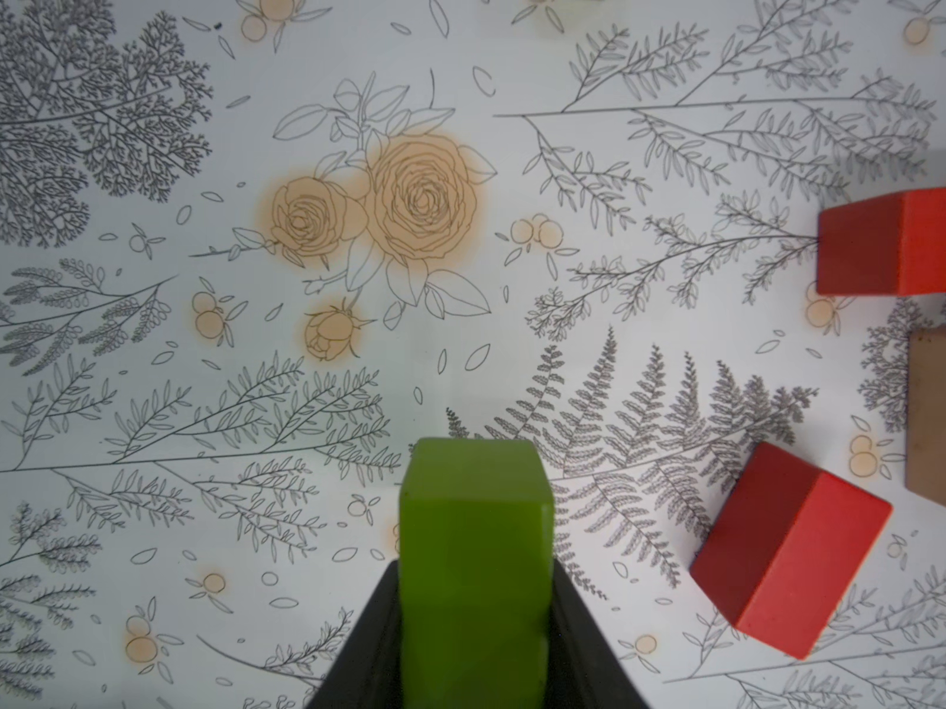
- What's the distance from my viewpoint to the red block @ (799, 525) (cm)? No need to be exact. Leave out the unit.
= 13
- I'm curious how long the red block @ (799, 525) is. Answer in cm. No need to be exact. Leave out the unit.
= 6
